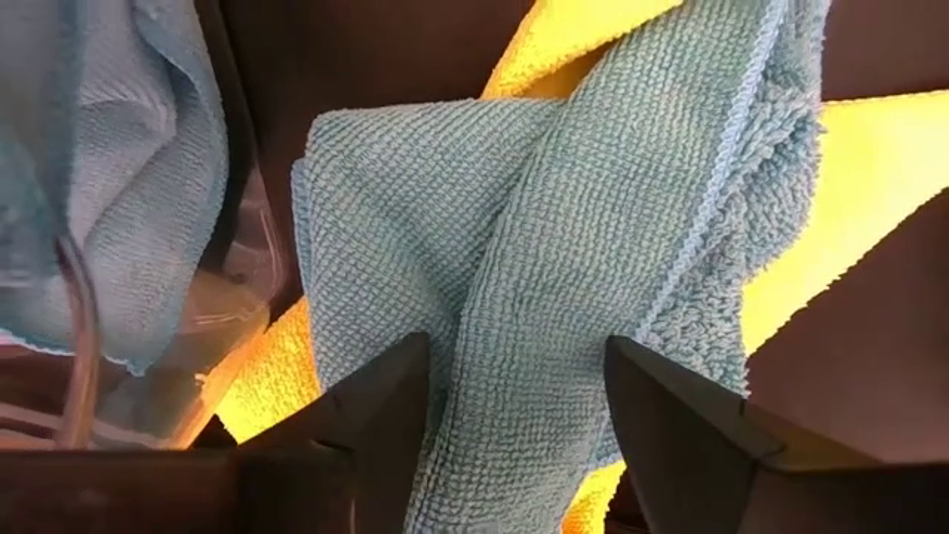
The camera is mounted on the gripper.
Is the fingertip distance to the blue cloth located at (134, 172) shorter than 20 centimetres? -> Yes.
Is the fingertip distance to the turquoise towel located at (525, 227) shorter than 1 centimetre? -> No.
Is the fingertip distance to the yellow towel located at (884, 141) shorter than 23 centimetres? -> Yes.
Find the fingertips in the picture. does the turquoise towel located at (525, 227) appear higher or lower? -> Higher.
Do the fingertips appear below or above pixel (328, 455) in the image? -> Above.
